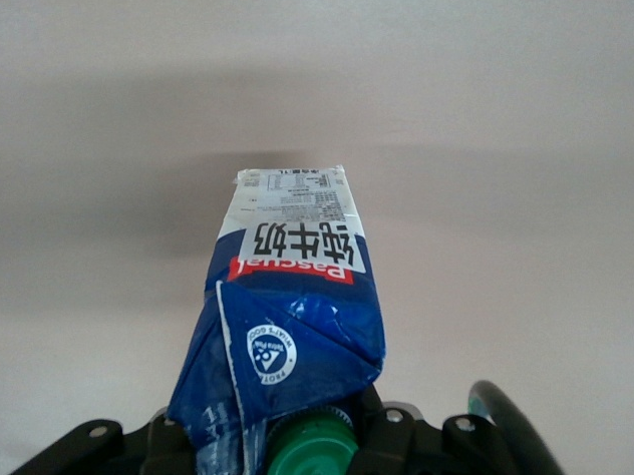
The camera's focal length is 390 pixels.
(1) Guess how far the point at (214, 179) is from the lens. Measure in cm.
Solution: About 39.6 cm.
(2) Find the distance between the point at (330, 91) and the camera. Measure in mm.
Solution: About 360 mm.
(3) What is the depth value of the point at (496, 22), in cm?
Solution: About 33.8 cm.
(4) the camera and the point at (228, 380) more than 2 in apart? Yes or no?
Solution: Yes.
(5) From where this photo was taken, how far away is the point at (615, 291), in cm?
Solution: About 47.8 cm.
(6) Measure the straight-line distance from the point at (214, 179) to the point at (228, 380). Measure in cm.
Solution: About 31.3 cm.
